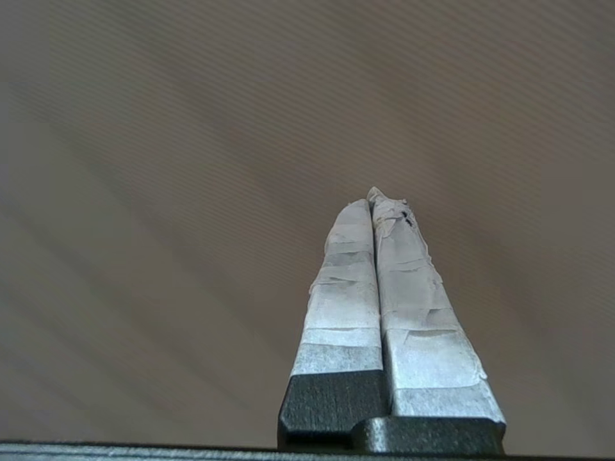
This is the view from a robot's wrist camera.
Tell me which of point (x=485, y=256) and point (x=353, y=19) sits nearer to the lens. Answer: Point (x=353, y=19).
Estimate how far point (x=383, y=141) lies from point (x=524, y=180) in the physical scene. (Unit: centimetres) Answer: Around 5.5 cm.
Depth to point (x=524, y=180), please. (Unit: centimetres) Answer: Around 14.9 cm.
Guess how far point (x=383, y=141) is from the lens. (Unit: centimetres) Answer: Around 15.5 cm.
From the camera, how far is point (x=489, y=167) in centimetres? Answer: Around 15.0 cm.
Taking depth into account, what's the distance between point (x=485, y=256) and point (x=353, y=19) in centimetres? Answer: Around 10.7 cm.
Depth estimate for point (x=170, y=86), please. (Unit: centimetres) Answer: Around 16.2 cm.
